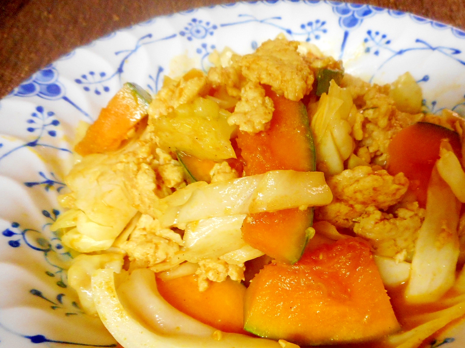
* **camera range to the sliced cabbage leaf near (178, 343):** 5.8 in.
* **the small meat crumb near (279, 68) z-depth:** 6.2 in.
* **farther object (the spot at (166, 37) | the orange pumpkin chunk near (279, 157)):** The spot at (166, 37).
